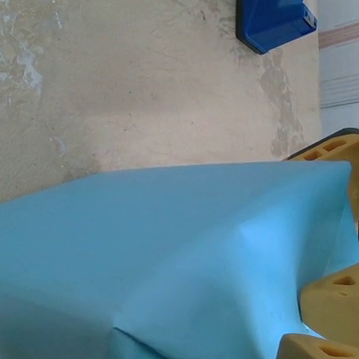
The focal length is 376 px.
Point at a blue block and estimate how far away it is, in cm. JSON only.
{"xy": [274, 13], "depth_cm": 37.9}
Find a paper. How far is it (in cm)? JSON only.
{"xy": [137, 276], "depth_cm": 8.2}
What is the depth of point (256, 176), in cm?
14.6
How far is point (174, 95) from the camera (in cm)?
32.4
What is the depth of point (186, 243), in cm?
9.4
